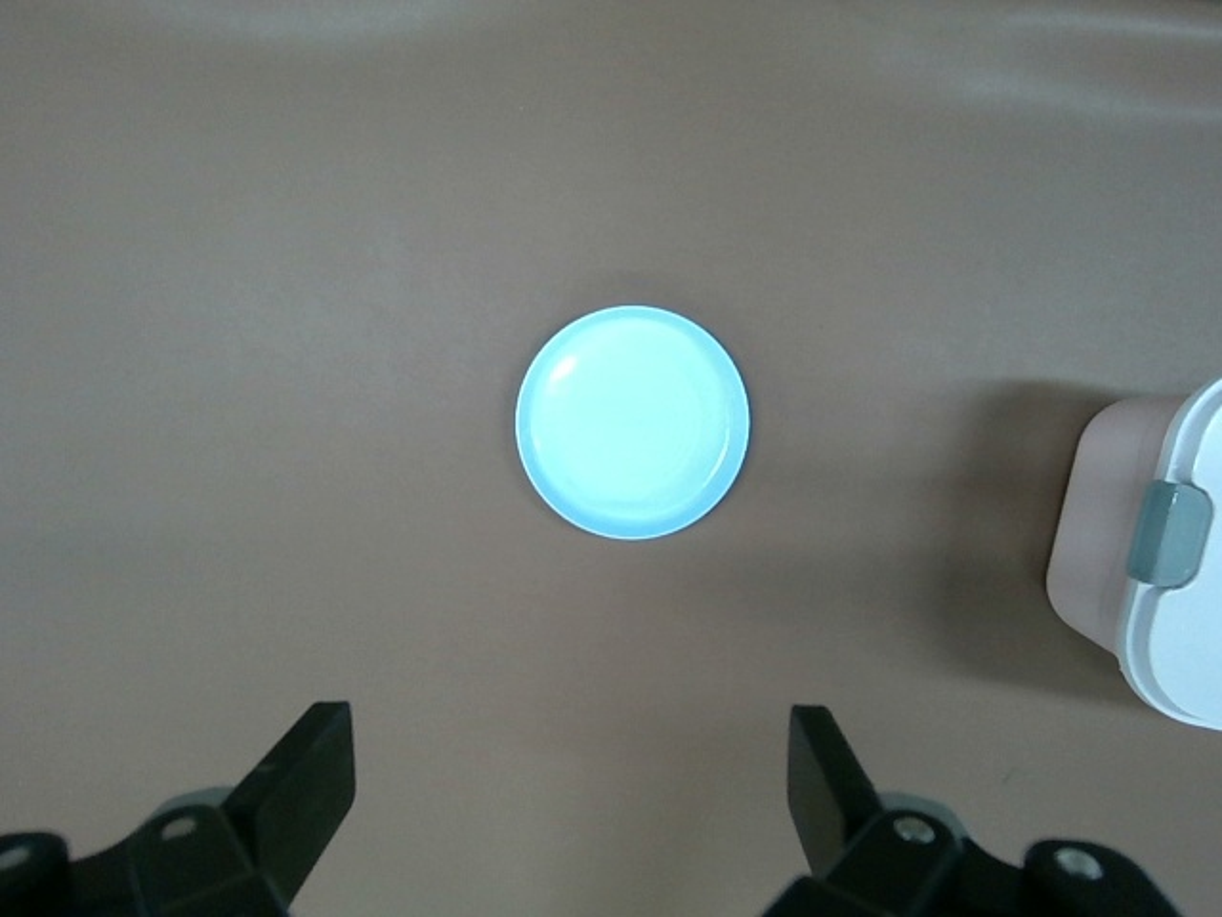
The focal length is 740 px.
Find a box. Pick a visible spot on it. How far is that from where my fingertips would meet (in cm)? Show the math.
Where the fingertips would meet: pixel (570, 746), depth ≈ 16.4 cm
Box: pixel (1165, 554), depth ≈ 45.6 cm
Forward = object depth - fingertip depth = 45.6 - 16.4 = 29.2 cm
Right of the fingertips ≈ 35.2 cm
Down from the fingertips ≈ -0.7 cm
Total distance = √(forward² + right² + down²) = √(29.2² + 35.2² + (-0.7)²) = 45.7 cm
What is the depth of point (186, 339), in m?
0.60
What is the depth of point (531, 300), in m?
0.60
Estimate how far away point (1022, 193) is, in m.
0.59
